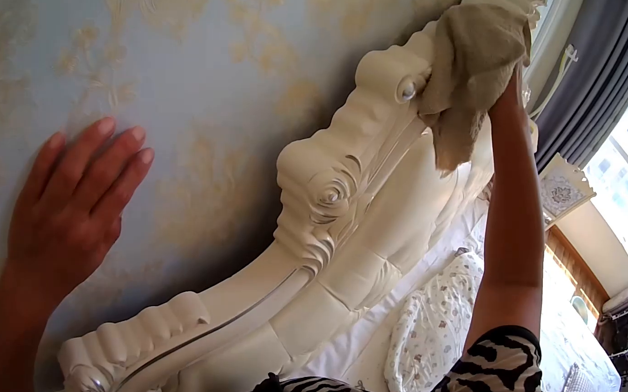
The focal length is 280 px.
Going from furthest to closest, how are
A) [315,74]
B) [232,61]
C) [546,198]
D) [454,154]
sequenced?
[546,198] > [454,154] > [315,74] > [232,61]

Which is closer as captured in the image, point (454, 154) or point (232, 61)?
point (232, 61)

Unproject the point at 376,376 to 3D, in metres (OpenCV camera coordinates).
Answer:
(0.240, 0.695, 0.902)

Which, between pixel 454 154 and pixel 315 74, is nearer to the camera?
pixel 315 74

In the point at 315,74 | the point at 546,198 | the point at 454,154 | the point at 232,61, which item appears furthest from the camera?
the point at 546,198

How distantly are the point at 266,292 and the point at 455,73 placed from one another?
363 millimetres

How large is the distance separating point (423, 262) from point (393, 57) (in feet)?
3.95

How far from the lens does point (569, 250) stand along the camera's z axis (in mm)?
2101

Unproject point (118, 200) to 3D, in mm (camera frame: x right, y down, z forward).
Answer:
(-147, 1, 174)

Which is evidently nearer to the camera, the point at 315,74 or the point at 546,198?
the point at 315,74

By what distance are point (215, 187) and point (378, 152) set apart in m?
0.18

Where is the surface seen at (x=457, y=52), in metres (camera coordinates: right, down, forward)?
(0.166, -0.173, 0.268)

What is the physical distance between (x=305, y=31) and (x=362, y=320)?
105.1 centimetres

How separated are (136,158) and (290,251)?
0.23 metres

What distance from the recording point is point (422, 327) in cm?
95.3

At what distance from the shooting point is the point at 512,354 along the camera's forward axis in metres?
0.19

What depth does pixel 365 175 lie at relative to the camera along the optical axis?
0.31 metres

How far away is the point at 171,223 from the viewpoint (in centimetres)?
27.4

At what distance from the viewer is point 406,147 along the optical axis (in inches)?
13.57

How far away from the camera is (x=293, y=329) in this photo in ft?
1.45

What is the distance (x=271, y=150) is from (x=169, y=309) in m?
0.22

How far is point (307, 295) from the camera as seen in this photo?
41.6 cm

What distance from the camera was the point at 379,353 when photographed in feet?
3.19
